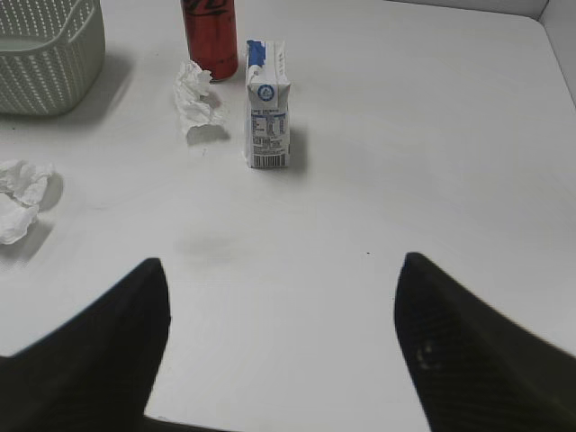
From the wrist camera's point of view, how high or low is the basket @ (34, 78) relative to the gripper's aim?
Up: 0.2 cm
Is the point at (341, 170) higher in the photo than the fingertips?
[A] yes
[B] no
A
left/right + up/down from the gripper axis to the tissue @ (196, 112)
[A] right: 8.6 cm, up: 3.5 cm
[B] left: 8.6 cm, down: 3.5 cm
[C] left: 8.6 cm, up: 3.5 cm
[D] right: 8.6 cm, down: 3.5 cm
B
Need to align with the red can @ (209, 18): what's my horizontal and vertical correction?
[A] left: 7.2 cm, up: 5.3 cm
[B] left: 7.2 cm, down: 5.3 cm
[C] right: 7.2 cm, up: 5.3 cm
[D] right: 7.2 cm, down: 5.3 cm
A
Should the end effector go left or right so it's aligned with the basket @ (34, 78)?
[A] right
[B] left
B
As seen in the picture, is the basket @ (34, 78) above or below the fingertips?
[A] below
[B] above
B
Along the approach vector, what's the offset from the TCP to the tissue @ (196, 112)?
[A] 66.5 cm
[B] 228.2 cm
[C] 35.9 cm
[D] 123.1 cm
C
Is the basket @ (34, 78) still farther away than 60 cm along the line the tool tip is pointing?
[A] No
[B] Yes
A
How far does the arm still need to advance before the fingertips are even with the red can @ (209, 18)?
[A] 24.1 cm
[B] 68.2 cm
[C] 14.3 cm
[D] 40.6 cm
D
